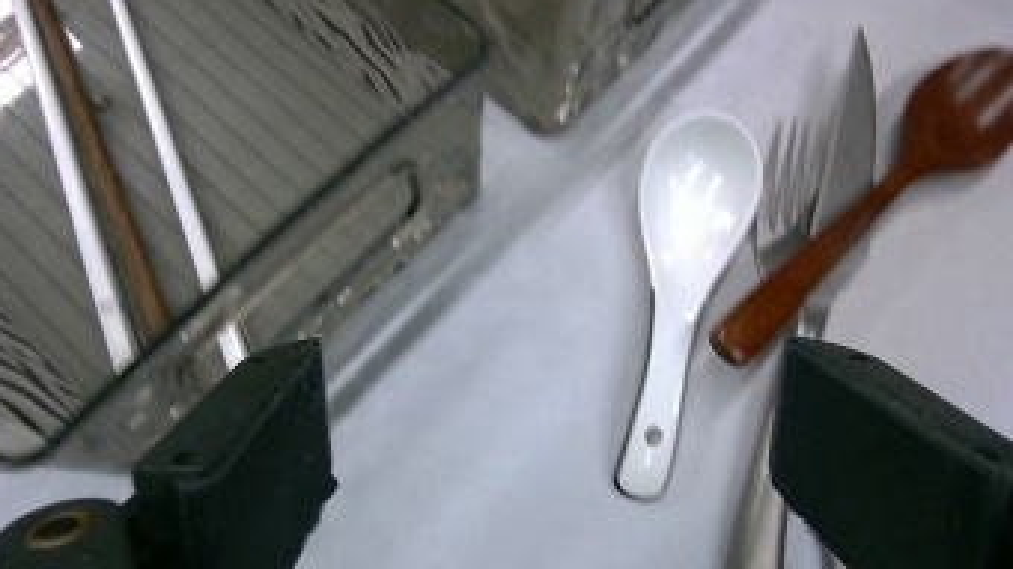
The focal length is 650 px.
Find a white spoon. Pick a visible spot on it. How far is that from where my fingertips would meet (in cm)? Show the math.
Where the fingertips would meet: pixel (555, 374), depth ~ 11.4 cm
White spoon: pixel (698, 171), depth ~ 22.9 cm
Ahead = object depth - fingertip depth = 22.9 - 11.4 = 11.5 cm
Right of the fingertips ~ 6.1 cm
Down from the fingertips ~ -6.4 cm
Distance = sqrt(ahead**2 + right**2 + down**2) = sqrt(11.5**2 + 6.1**2 + (-6.4)**2) = 14.5 cm
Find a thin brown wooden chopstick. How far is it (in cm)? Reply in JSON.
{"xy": [150, 308], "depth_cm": 21.9}
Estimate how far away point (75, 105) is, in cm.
24.1
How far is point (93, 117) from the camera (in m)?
0.242
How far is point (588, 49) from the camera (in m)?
0.208
